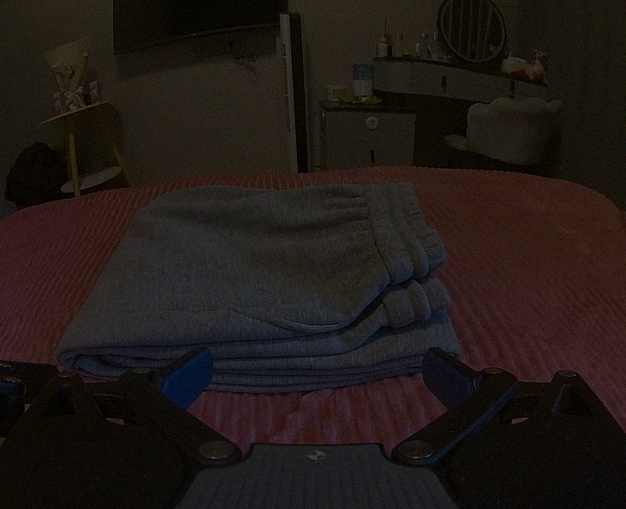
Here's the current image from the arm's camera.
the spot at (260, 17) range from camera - 147 centimeters.
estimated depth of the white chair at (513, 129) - 125 centimeters.
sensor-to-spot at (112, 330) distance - 24 centimeters.
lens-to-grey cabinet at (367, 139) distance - 152 centimeters.
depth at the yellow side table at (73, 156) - 139 centimeters.
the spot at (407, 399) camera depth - 23 centimeters.
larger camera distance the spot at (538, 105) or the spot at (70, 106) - The spot at (70, 106).
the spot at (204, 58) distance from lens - 160 centimeters.
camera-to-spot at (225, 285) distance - 29 centimeters.
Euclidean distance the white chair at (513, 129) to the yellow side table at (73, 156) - 220 centimeters.
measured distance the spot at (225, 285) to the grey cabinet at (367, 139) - 141 centimeters.
